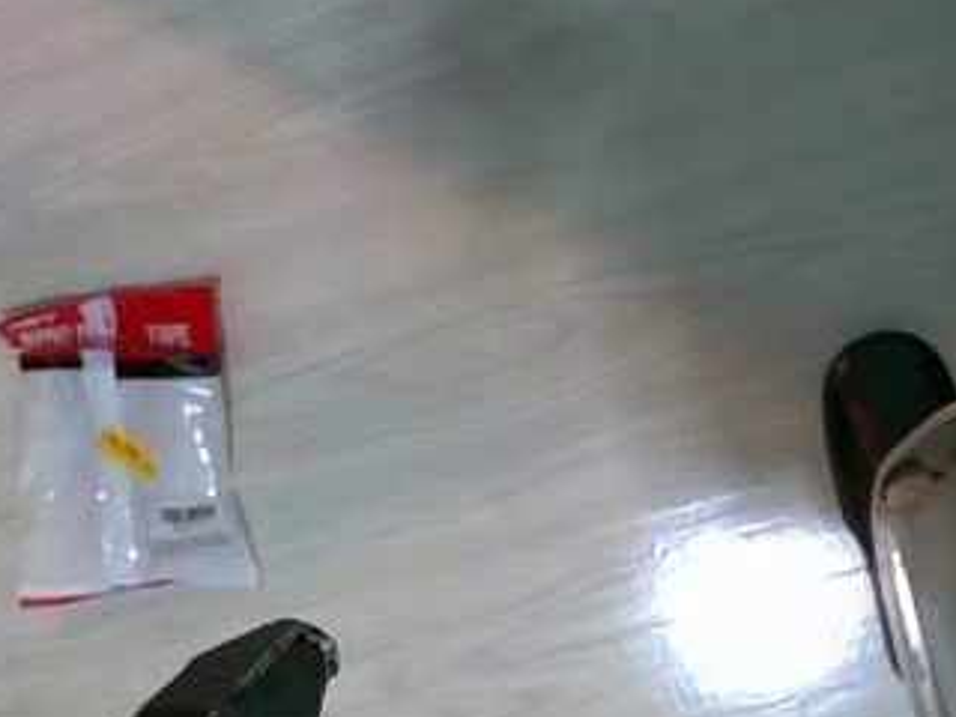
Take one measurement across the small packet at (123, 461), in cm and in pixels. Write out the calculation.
Physical size ≈ 15.6 cm
Endpoints: (105, 291), (137, 585)
Apparent size = √((137 - 105)² + (585 - 291)²) = 296 px
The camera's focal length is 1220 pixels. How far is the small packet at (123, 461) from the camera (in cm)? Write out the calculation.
Depth = focal length × physical size / apparent size = 1220 × 15.6 / 296 = 64.3 cm
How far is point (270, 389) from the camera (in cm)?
62.9
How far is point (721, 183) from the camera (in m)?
0.59
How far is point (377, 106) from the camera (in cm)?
60.3
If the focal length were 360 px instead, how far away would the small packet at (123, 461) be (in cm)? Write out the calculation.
Depth = focal length × physical size / apparent size = 360 × 15.6 / 296 = 19.0 cm
